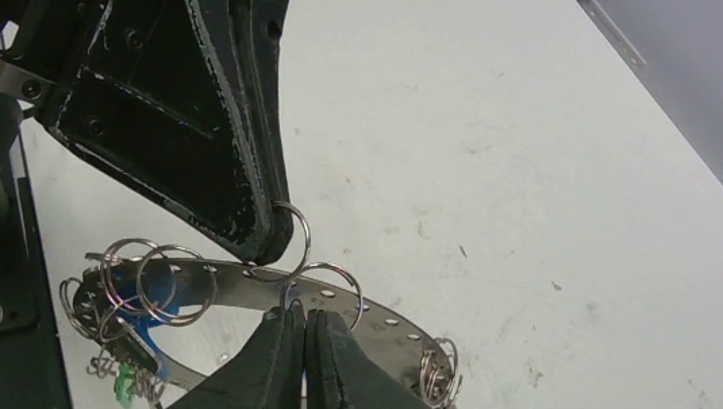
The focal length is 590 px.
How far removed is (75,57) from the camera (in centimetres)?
17.3

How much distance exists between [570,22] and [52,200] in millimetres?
668

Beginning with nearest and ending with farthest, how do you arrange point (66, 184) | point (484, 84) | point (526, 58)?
point (66, 184) < point (484, 84) < point (526, 58)

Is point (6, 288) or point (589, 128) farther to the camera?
point (589, 128)

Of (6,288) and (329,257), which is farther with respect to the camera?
(329,257)

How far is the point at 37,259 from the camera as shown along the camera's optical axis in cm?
42.8

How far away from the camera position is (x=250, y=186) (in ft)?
0.508

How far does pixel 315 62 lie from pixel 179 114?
0.481 meters

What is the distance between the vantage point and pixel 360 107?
0.614 m

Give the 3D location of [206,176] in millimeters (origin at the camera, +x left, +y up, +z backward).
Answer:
(44, 8, -163)

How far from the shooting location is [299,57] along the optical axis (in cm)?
63.3

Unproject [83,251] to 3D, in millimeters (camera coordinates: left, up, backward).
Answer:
(219, -37, -444)

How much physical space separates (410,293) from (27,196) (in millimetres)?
327

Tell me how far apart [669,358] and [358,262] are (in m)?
0.295

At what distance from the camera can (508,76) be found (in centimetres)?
70.7

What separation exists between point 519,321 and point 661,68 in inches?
18.07

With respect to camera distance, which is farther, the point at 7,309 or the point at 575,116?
the point at 575,116

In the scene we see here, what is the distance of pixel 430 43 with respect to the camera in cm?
70.2

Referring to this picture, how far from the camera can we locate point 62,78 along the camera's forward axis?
174 mm

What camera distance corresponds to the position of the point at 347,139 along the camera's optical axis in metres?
0.584

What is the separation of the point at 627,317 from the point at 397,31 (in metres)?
0.394

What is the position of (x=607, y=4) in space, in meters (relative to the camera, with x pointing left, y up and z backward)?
(-0.335, 0.273, -0.851)

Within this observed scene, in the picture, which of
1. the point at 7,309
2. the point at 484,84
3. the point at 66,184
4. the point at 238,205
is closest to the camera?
the point at 238,205
